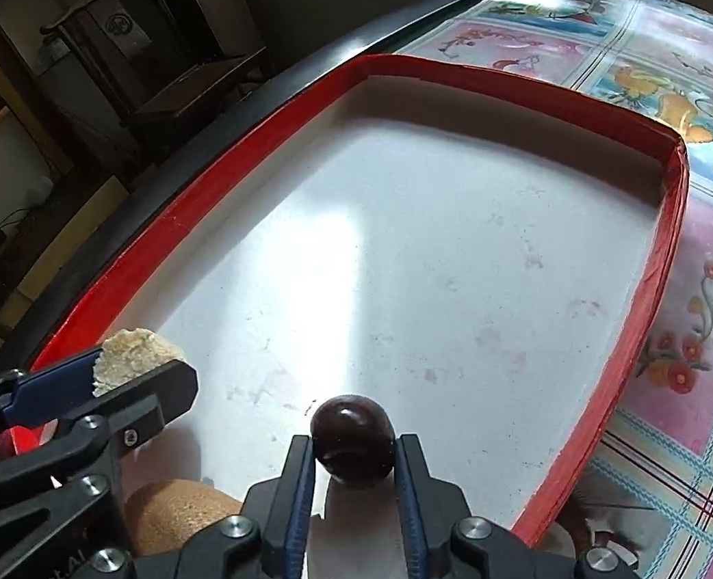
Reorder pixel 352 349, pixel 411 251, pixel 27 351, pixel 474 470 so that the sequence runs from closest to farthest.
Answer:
pixel 474 470 < pixel 352 349 < pixel 411 251 < pixel 27 351

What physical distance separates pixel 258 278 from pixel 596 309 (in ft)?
0.466

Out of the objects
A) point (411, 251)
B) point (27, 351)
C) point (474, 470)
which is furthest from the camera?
point (27, 351)

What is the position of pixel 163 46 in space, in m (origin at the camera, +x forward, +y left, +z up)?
(1.277, 0.707, 0.941)

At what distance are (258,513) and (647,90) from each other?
32.3 centimetres

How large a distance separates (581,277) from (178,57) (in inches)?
66.49

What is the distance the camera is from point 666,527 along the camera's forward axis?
8.9 cm

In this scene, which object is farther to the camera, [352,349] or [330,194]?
[330,194]

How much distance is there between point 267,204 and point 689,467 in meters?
0.223

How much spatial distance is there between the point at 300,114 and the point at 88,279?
0.540ft

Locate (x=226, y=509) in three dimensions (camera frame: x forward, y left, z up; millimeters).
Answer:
(98, 35, -58)

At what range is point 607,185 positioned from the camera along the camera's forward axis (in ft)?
0.555

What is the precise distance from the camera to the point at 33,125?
1297 millimetres

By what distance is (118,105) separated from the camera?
1248 mm

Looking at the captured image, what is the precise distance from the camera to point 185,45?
4.438 feet

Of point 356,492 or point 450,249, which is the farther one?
point 450,249

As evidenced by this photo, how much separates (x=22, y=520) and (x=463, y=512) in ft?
0.312

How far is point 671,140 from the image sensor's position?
144 millimetres

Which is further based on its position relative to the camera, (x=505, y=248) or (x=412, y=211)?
(x=412, y=211)

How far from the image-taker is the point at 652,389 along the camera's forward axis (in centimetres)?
11.7

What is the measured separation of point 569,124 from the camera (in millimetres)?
185

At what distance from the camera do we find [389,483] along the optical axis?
121 mm

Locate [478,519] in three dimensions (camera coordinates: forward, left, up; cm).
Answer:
(7.5, -2.6, -4.7)
